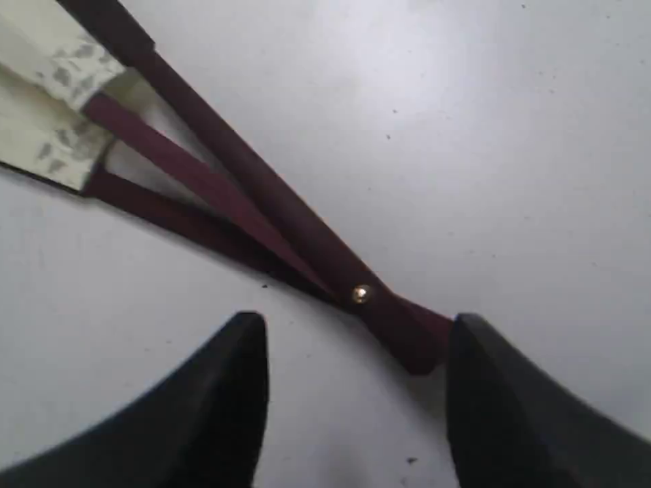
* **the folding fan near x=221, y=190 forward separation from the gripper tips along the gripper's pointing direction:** 83mm.
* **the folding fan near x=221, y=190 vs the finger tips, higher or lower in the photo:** Higher.
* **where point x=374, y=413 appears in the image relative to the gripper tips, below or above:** Below.
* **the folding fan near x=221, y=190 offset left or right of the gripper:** Left: 43mm.
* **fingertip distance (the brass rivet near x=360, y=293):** 62mm.
